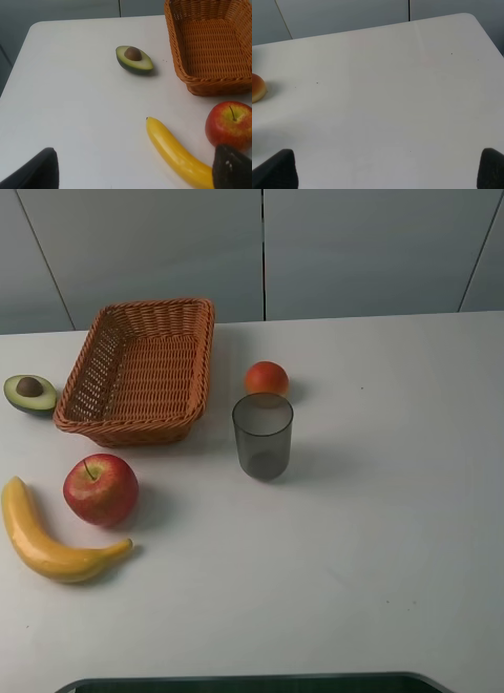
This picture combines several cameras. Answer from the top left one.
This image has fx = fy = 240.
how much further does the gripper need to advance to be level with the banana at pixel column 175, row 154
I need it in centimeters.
19.7cm
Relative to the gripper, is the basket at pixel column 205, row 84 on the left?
No
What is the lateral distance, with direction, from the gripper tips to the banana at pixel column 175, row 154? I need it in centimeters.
Right 6.8cm
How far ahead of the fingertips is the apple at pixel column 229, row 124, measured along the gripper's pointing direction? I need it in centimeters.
21.0cm
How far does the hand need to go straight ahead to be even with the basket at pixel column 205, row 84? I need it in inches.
11.0in
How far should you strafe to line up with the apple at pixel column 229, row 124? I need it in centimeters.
Right 14.8cm
